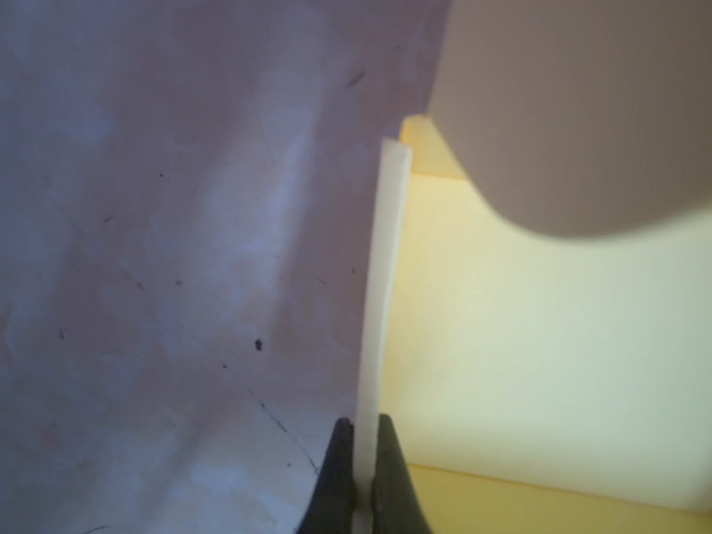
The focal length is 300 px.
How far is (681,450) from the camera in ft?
0.327

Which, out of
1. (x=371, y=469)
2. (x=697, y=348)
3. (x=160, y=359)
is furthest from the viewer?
(x=160, y=359)

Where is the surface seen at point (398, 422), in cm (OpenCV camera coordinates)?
(1.6, 5.4, 11.1)

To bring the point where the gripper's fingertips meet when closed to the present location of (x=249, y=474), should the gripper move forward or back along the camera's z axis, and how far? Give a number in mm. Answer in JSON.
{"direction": "forward", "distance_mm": 33}

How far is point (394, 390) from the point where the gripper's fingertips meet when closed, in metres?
0.021

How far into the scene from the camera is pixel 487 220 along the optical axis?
0.094m

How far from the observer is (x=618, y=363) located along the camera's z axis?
0.097 metres

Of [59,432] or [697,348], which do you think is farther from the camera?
[59,432]

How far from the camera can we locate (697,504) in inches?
4.06

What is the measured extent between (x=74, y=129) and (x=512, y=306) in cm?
16.3

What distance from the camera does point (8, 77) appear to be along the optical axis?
10.8 cm

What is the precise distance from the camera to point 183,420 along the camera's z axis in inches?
5.00

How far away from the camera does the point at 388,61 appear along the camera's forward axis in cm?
9.1

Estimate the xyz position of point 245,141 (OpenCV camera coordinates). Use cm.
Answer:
(-3.7, -3.9, 10.2)

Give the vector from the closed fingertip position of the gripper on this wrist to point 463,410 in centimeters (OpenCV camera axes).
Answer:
(3.7, -0.2, 1.3)

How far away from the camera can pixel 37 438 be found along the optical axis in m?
0.139

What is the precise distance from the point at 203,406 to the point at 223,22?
130 millimetres

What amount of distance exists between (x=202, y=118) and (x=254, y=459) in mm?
124

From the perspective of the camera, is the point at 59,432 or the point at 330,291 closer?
the point at 330,291

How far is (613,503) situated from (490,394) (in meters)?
0.057

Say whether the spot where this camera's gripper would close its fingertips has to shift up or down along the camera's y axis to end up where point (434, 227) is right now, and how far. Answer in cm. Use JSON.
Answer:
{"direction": "up", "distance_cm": 6.2}

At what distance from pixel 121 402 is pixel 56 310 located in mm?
43

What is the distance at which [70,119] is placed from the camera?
108 mm

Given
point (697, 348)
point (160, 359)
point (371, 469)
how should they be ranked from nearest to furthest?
point (371, 469)
point (697, 348)
point (160, 359)

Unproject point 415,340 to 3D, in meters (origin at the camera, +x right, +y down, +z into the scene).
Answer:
(0.021, 0.024, 0.105)

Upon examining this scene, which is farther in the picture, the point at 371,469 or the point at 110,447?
the point at 110,447

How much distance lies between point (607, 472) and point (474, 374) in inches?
2.25
